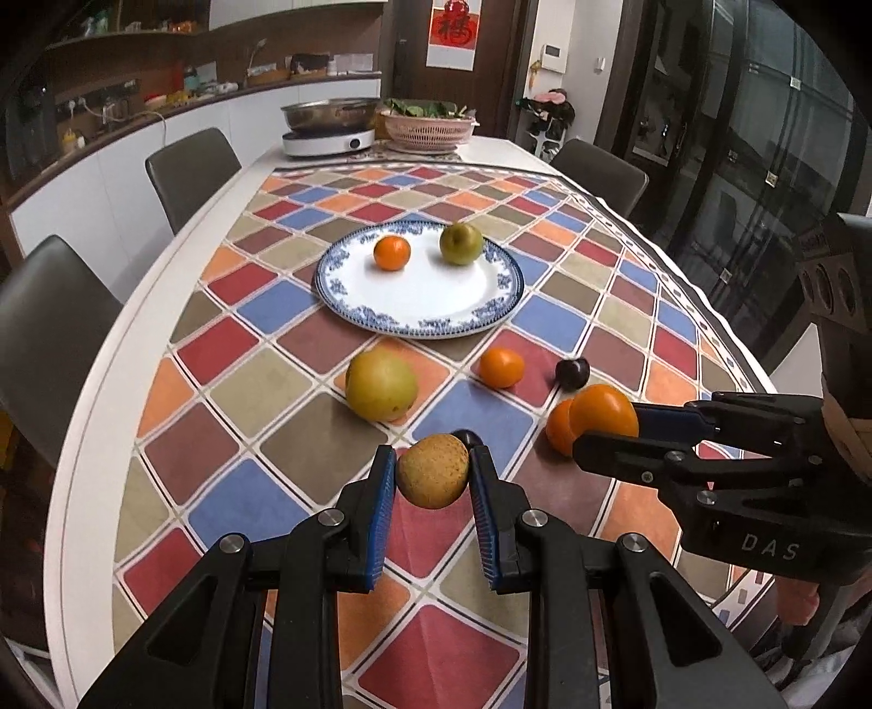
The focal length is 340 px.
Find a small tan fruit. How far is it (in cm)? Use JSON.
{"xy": [434, 472], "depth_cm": 10.6}
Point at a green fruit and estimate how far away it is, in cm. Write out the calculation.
Location: (461, 244)
Endpoints: (439, 244), (484, 244)
Apparent span = 484 - 439 = 45 px
Actual span ≈ 4.9 cm
Depth = focal length · actual span / apparent span = 340 · 4.9 / 45 = 37.0 cm
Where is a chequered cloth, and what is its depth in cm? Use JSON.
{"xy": [262, 377], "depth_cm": 24.6}
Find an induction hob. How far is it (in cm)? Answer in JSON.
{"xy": [330, 128], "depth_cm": 62.8}
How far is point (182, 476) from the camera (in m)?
0.182
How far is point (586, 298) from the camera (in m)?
0.357
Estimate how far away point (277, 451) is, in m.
0.208
